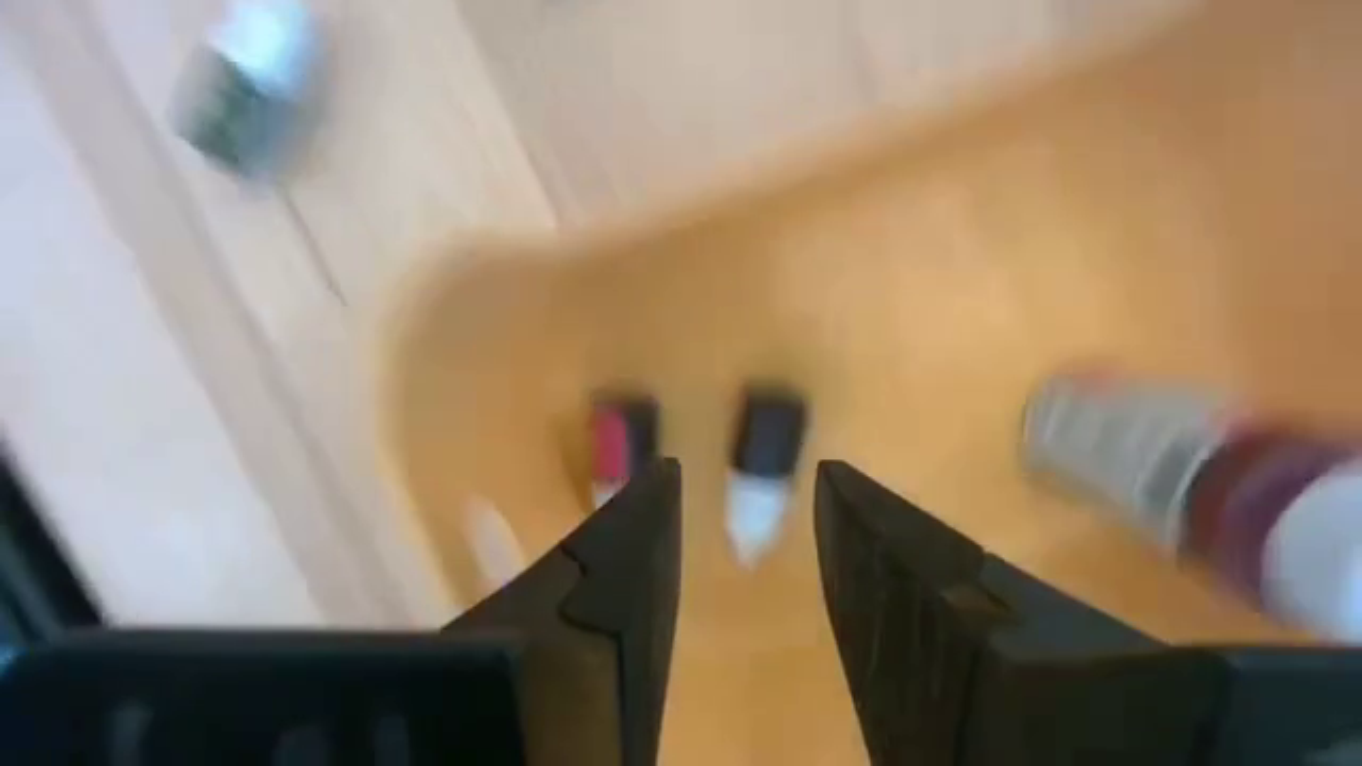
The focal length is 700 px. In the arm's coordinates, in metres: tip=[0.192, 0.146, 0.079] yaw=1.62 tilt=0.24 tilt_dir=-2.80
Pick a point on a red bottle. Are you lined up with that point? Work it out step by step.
Red bottle: pixel (620, 443)
Where the gripper would land: (740, 411)
Error right in the picture ≈ -0.031 m
Error up in the picture ≈ -0.008 m
Picture right, in the arm's axes = (cos(yaw), sin(yaw)) = (cos(1.62), sin(1.62)) = (-0.049, 0.999)
Picture up, in the arm's axes = (-sin(yaw), cos(yaw)) = (-0.999, -0.049)
Move = error right * picture right + error up * picture up = -0.031 * (-0.049, 0.999) + (-0.008) * (-0.999, -0.049) = (0.010, -0.031) m
New position = tip + move = (0.192, 0.146) + (0.010, -0.031) = (0.202, 0.115) m
Distance to move = sqrt(0.010^2 + (-0.031)^2) = 0.033 m
Lined up (within 0.02 m)? 0.033 >= 0.02, so no
